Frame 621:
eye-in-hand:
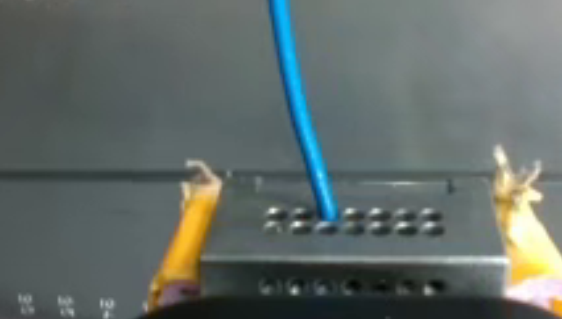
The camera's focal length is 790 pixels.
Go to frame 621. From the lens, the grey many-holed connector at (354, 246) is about 11.0 centimetres away.
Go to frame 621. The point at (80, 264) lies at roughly 32.3 centimetres from the camera.
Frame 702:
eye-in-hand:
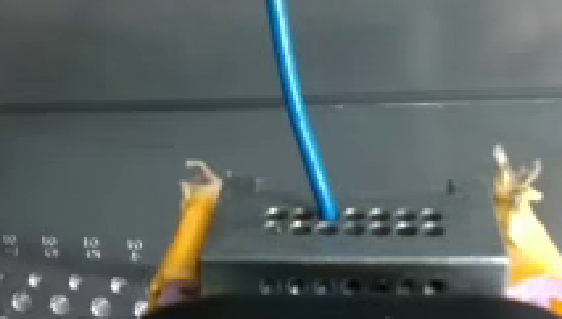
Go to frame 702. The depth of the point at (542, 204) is 23.9 centimetres.
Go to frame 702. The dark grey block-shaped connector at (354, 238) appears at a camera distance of 11.3 centimetres.
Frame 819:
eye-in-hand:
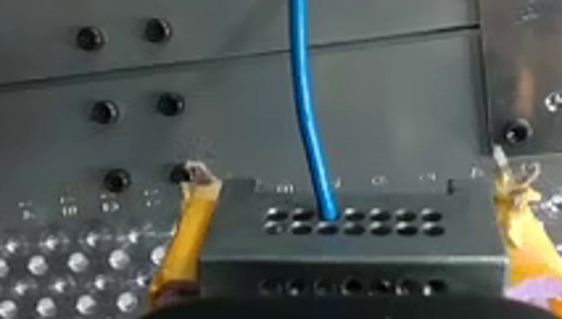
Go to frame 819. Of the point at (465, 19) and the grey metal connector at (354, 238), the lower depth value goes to the grey metal connector at (354, 238).
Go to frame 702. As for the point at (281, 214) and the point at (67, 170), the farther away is the point at (67, 170).
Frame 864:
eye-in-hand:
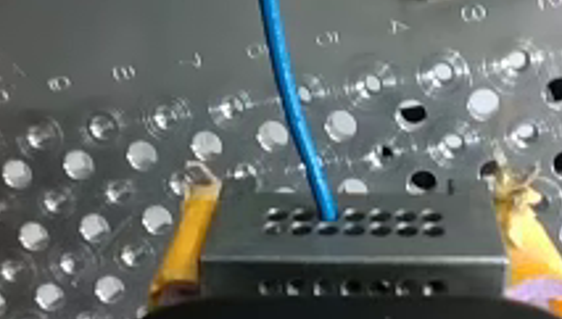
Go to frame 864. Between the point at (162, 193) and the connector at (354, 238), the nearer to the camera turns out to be the connector at (354, 238).
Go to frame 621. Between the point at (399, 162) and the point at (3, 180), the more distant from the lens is the point at (3, 180).
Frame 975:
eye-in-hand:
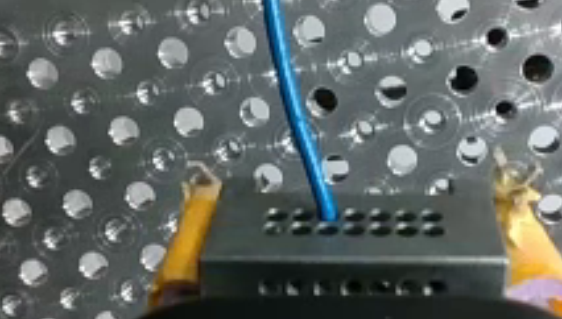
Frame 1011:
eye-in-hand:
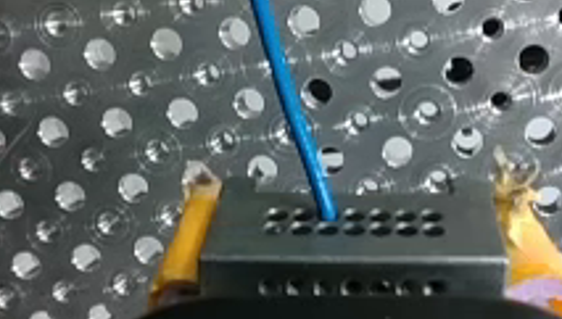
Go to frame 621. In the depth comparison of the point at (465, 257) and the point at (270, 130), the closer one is the point at (465, 257).
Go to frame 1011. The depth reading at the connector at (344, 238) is 11.4 centimetres.
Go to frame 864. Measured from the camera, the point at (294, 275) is 11.1 centimetres away.
